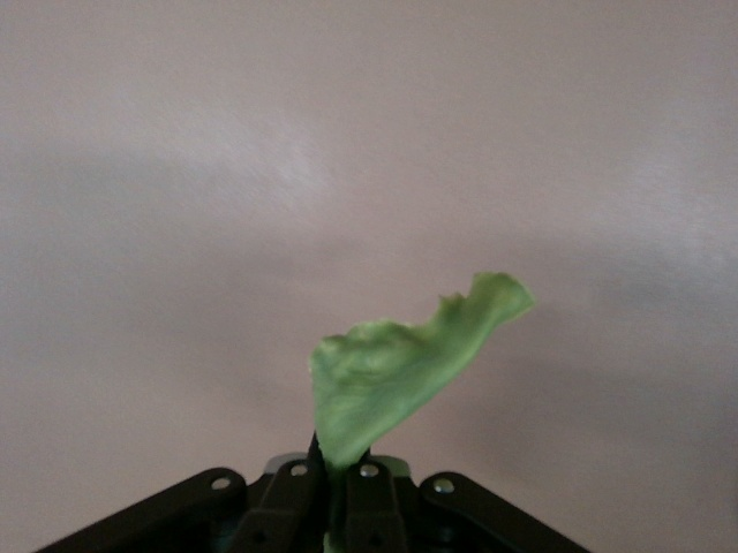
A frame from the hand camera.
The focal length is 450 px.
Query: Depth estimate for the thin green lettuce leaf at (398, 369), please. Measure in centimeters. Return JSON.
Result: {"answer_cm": 12.5}
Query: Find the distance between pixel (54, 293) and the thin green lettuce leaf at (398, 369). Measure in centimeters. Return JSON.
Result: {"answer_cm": 30.2}
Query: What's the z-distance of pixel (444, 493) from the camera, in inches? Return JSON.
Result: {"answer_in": 4.2}
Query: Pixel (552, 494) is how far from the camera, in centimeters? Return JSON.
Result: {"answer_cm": 29.3}
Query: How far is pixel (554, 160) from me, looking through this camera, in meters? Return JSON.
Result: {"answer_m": 0.261}
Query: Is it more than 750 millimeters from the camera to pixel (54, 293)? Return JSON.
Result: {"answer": false}
